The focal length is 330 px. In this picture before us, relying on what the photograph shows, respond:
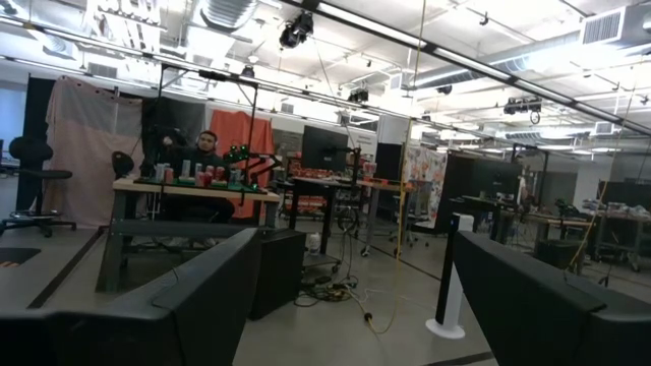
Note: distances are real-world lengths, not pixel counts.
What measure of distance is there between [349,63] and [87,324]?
4.827m

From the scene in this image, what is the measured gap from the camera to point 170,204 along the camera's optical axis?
221.9 cm

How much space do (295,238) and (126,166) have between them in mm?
2346

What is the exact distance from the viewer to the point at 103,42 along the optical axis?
11.891ft

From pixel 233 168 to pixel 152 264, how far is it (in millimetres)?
1268

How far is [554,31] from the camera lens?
3555mm

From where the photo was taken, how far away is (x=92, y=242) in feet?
10.490

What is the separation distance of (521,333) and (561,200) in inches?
219.88

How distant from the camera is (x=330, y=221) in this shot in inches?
128.73

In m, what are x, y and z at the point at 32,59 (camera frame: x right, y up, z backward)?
(-3.502, 1.496, -3.855)

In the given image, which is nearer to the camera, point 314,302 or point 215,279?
point 215,279

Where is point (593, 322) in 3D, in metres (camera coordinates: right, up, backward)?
(0.047, -0.024, -0.058)

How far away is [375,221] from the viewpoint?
12.795 feet

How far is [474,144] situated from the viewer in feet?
17.154

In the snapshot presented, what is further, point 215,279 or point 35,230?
point 35,230

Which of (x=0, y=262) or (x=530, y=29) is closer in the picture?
(x=0, y=262)

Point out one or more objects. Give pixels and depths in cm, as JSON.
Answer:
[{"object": "person", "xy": [208, 153], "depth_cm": 225.6}]

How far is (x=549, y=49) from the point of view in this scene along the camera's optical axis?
3.407m
